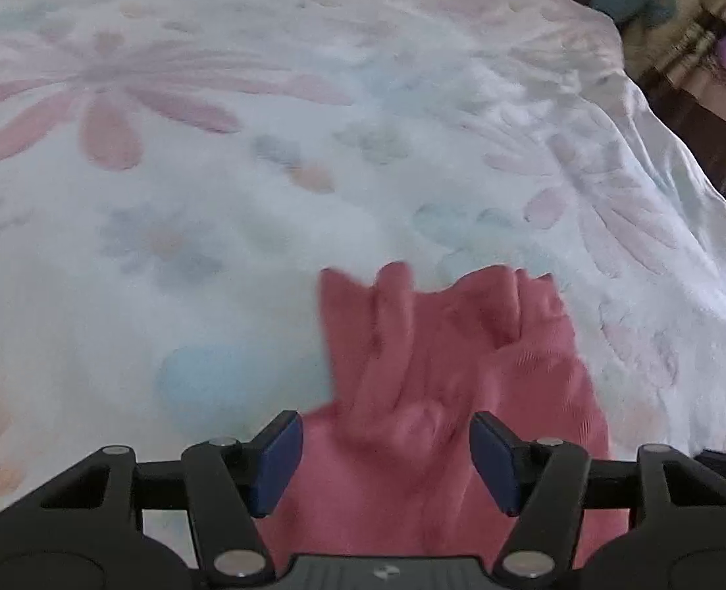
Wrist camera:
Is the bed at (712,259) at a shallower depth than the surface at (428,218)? No.
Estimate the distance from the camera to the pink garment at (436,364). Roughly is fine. 30cm.
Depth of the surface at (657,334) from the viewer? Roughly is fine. 44cm.
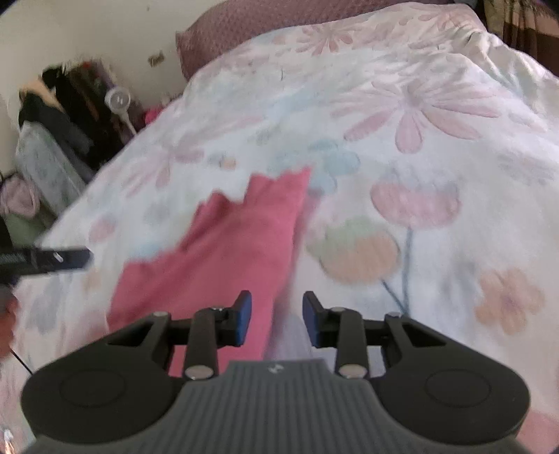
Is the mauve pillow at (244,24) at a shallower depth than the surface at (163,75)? Yes.
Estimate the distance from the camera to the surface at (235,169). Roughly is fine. 44cm.
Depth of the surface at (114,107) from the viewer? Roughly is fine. 168cm.
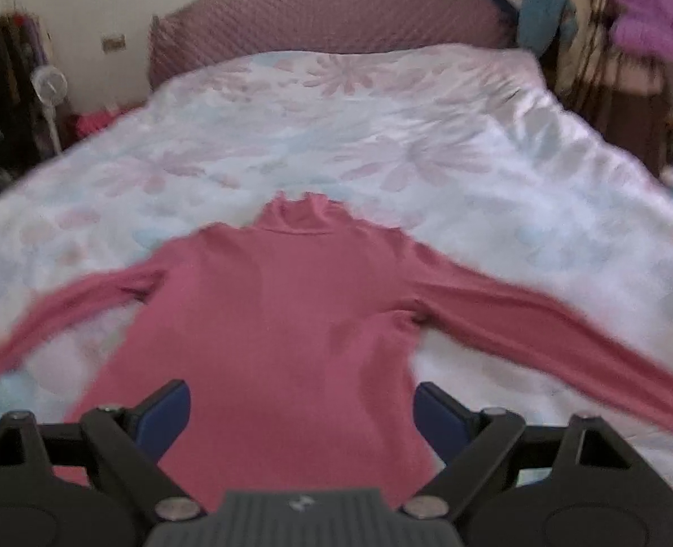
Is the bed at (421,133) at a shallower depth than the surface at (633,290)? No.
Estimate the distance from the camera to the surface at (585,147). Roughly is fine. 89cm.
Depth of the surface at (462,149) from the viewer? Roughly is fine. 91cm.
